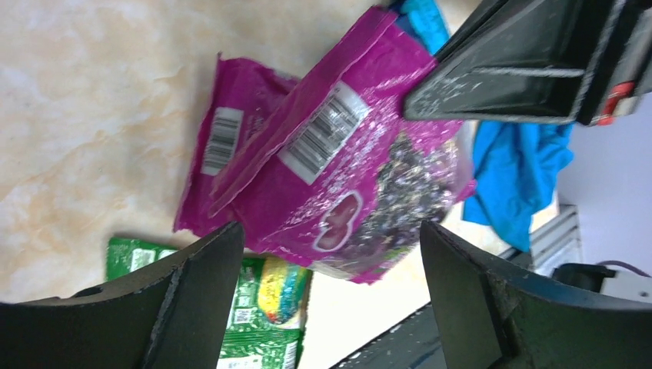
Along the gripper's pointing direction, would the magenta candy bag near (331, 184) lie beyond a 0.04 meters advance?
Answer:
No
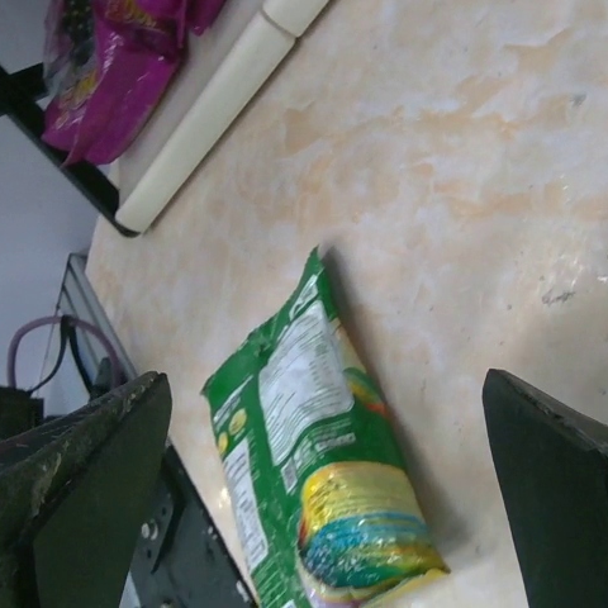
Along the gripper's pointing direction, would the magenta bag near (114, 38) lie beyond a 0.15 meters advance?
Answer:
Yes
